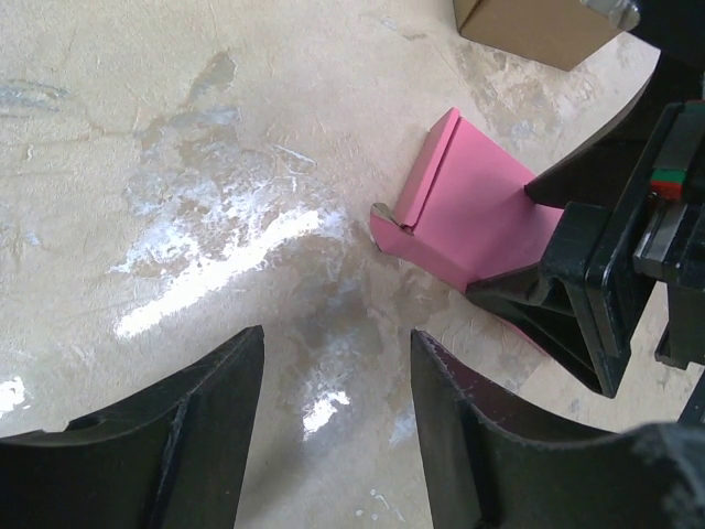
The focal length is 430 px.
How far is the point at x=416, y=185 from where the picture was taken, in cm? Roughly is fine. 21 cm.
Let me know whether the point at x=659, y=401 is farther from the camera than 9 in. Yes.
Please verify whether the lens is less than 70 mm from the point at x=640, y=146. No.
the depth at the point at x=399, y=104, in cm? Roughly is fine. 25 cm.
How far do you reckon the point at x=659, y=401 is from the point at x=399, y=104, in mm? 262 mm.
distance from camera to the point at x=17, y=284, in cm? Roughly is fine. 15 cm.
